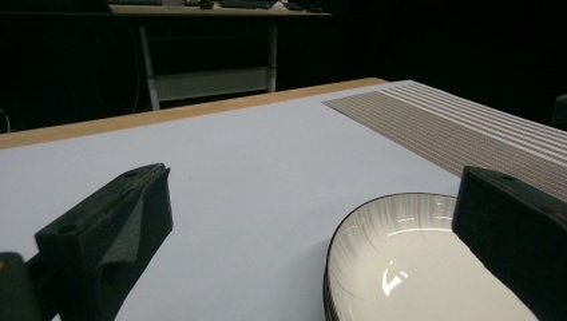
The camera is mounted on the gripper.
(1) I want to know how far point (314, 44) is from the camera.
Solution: Close to 187.1cm.
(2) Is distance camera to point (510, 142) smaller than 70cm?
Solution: Yep
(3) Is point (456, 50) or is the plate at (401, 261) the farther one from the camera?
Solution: The more distant is point (456, 50).
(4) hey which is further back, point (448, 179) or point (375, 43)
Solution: My answer is point (375, 43).
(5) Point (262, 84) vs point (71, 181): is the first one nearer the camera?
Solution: Nope
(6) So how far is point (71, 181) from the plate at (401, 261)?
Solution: Roughly 32.7cm in a straight line.
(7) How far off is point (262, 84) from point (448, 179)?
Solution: It's about 168.1cm.
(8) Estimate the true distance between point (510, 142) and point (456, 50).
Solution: Just about 66.3cm.
